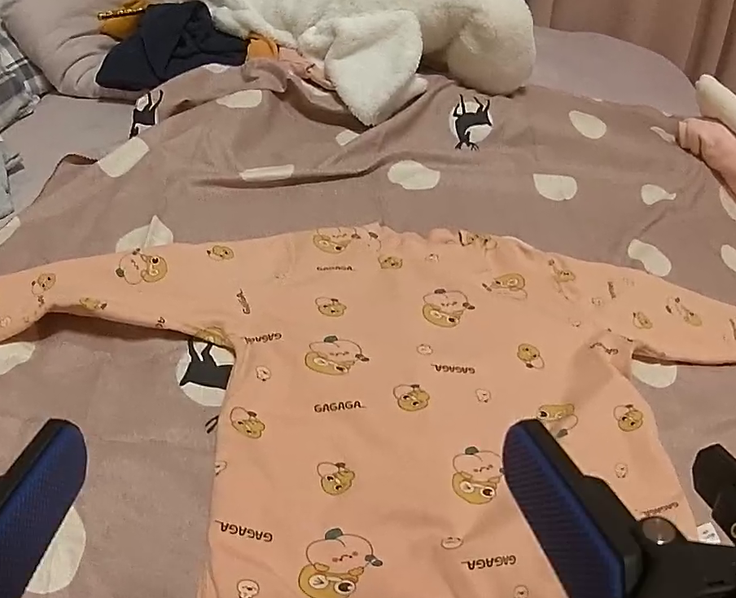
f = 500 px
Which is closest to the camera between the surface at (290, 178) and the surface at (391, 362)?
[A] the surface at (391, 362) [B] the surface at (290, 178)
[A] the surface at (391, 362)

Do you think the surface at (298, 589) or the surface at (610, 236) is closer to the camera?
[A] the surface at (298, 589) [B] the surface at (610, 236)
[A] the surface at (298, 589)

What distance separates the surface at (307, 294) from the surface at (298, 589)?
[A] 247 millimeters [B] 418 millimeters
[A] 247 millimeters

